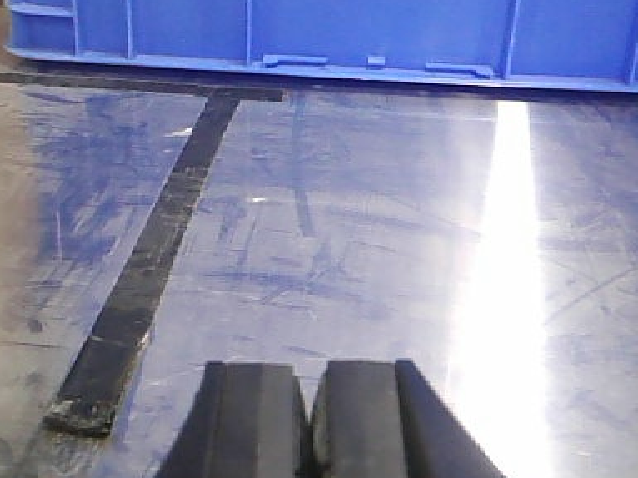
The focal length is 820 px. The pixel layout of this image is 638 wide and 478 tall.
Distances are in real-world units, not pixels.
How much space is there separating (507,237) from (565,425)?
10.0 centimetres

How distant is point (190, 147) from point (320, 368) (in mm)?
161

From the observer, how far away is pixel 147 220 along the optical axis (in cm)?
31.3

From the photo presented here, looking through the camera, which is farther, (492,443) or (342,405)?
(492,443)

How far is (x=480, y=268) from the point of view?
293 mm

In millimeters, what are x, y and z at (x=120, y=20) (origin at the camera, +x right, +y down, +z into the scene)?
(-108, -119, 441)

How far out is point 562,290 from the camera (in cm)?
28.5

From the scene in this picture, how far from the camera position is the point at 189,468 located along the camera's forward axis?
0.306 ft

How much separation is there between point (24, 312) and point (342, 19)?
243 mm

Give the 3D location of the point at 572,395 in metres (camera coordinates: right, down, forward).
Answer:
(0.072, 0.045, 0.238)

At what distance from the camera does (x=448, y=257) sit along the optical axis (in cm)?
30.0

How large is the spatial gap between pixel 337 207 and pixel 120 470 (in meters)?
0.149

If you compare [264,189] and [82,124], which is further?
[82,124]

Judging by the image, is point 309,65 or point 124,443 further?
point 309,65

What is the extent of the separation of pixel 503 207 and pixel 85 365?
0.585ft

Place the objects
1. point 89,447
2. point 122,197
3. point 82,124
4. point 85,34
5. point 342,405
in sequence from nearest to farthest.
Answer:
point 342,405 → point 89,447 → point 122,197 → point 82,124 → point 85,34

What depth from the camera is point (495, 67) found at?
0.443m

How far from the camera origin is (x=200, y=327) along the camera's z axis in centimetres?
25.6

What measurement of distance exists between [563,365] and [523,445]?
0.039 meters

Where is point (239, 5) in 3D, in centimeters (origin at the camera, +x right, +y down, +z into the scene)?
(-4.2, -12.4, 43.1)

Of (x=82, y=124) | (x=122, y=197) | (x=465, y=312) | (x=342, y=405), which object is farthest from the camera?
(x=82, y=124)

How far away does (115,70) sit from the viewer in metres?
0.451

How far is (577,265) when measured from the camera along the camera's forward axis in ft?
0.981
